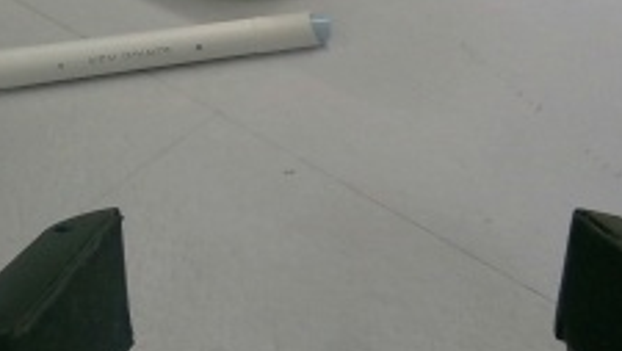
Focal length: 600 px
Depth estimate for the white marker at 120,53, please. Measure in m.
About 0.212 m.
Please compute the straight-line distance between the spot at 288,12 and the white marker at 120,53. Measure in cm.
About 7.1 cm.
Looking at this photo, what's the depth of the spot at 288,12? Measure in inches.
About 9.7 in.
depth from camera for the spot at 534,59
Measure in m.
About 0.229 m.
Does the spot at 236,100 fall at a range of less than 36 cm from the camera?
Yes.
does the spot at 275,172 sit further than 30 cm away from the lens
No.
